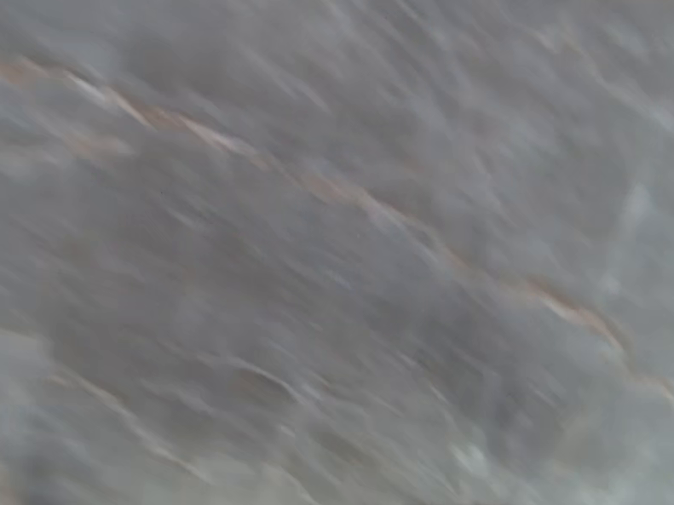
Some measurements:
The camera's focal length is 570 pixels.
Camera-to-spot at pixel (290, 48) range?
90 mm
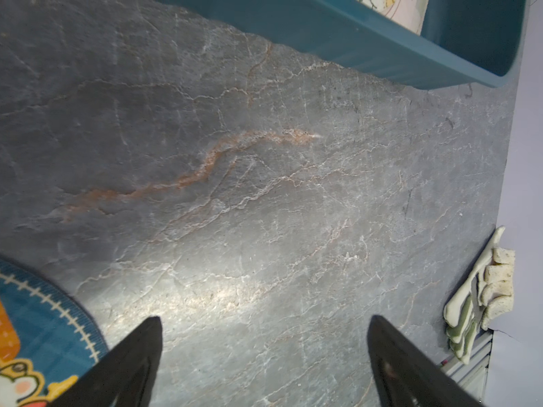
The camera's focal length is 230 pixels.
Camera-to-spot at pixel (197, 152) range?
138 mm
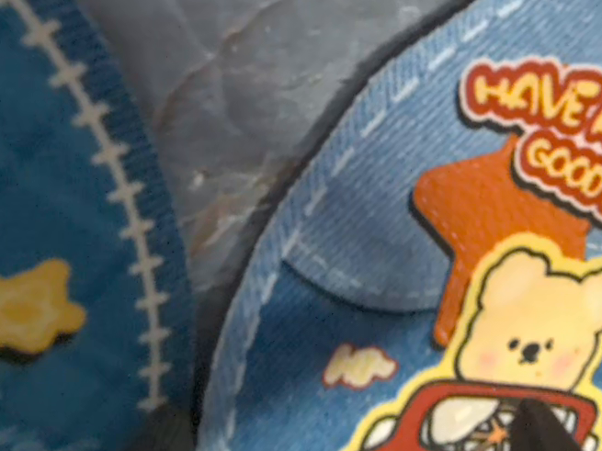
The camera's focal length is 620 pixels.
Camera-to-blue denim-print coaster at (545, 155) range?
107 mm
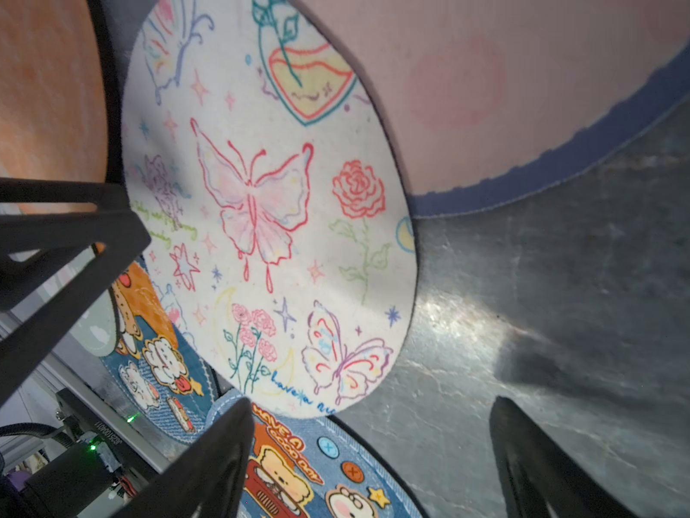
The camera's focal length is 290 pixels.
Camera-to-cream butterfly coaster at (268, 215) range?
125 mm
